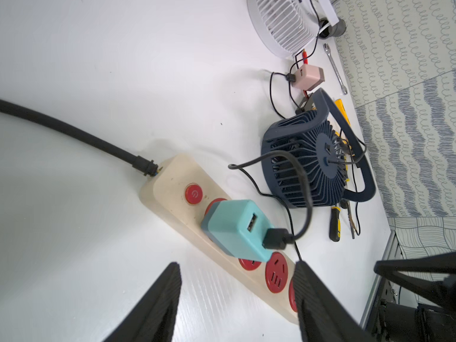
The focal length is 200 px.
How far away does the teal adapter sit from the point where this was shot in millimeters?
Around 133 millimetres
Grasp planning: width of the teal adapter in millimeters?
Around 49 millimetres
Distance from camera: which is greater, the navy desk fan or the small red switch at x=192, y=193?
The navy desk fan
